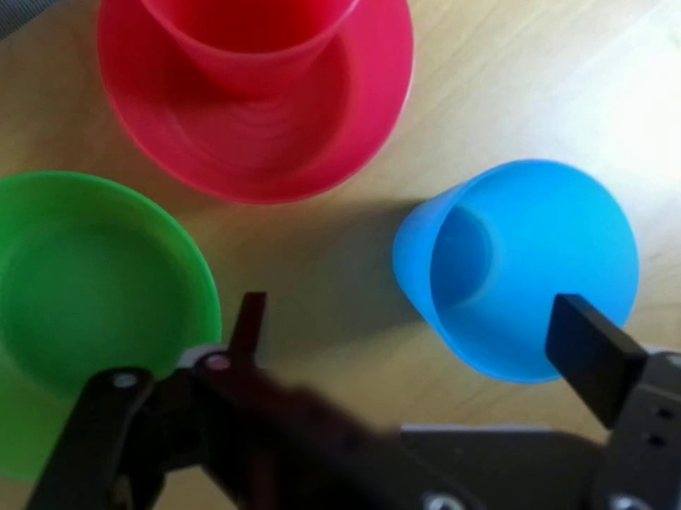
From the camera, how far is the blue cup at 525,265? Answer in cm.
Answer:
24.5 cm
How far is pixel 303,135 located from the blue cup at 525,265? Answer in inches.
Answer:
4.7 in
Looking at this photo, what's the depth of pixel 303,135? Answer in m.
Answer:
0.246 m
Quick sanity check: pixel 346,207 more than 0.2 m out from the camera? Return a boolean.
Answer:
true
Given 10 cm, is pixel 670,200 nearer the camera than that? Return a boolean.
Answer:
false
